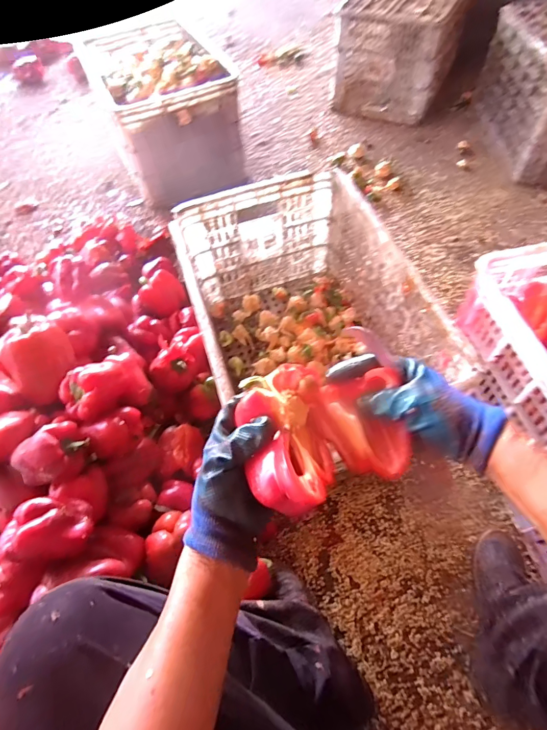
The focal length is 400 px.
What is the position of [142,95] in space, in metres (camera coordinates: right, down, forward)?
(-0.344, -0.706, 1.038)

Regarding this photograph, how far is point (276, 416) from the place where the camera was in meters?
0.365

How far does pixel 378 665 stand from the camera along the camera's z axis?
0.594 meters

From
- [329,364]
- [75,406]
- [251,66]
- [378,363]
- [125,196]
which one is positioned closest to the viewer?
[378,363]

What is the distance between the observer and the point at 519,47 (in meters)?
1.128

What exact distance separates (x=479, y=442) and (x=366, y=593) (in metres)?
0.445

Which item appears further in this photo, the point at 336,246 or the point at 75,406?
the point at 336,246

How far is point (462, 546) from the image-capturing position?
673 millimetres

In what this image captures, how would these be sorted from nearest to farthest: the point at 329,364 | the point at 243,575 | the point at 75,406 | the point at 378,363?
the point at 243,575, the point at 378,363, the point at 75,406, the point at 329,364

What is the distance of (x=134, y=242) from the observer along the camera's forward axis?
1048mm

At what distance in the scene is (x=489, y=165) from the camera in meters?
1.164

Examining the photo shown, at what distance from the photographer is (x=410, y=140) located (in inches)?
52.64

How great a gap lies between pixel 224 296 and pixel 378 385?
0.631 meters

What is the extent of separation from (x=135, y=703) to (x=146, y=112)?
1141 millimetres

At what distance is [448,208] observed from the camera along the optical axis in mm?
1129

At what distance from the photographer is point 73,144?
1.381 meters

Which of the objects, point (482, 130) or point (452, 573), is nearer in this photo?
point (452, 573)

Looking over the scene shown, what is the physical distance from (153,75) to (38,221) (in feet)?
1.756

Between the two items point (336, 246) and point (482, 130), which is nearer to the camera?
point (336, 246)

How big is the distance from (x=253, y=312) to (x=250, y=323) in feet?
0.092

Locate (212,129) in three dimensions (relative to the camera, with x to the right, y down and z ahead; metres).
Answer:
(-0.170, -0.651, 1.096)

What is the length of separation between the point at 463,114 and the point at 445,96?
0.082 m

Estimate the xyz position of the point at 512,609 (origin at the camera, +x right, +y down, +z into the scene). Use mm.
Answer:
(319, 326, 528)
